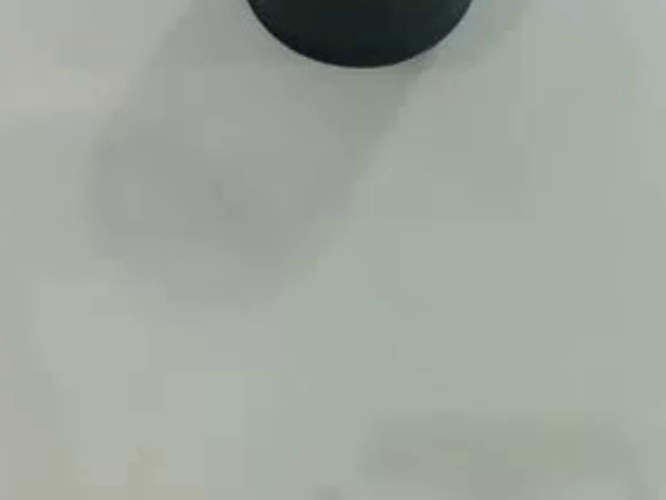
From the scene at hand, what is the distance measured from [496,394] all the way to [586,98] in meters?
0.10

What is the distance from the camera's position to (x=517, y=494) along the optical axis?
10.15 inches

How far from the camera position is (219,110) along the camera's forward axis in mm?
280

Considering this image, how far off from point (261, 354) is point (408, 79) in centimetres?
10.2

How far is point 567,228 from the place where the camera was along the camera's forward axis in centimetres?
27.3

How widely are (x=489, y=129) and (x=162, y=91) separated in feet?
0.36

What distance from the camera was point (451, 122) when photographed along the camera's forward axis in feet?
0.92

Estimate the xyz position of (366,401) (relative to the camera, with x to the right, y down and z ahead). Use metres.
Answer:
(0.010, 0.047, 0.263)

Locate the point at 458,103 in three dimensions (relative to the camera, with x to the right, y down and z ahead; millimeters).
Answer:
(41, -49, 281)

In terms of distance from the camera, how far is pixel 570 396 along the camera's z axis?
26.3cm

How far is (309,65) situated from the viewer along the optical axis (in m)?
0.28

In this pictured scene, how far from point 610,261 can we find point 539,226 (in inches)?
1.04

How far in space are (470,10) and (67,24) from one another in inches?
5.51

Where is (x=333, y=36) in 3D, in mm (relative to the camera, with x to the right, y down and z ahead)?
(-1, -67, 265)

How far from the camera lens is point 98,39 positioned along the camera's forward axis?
28.5cm

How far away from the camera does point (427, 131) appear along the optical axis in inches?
10.97

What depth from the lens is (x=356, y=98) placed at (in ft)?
0.92

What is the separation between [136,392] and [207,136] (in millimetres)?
85
